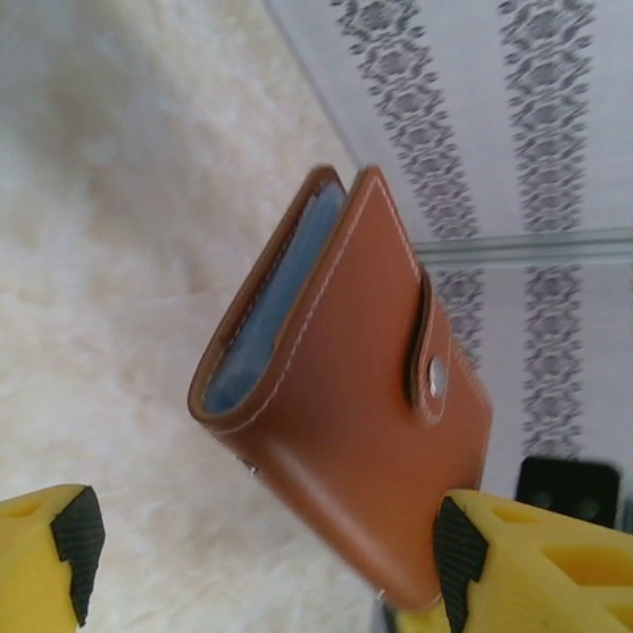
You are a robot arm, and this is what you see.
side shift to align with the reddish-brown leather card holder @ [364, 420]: right 2.2 centimetres
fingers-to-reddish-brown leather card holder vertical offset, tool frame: up 0.1 centimetres
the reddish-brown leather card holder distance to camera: 11.7 centimetres
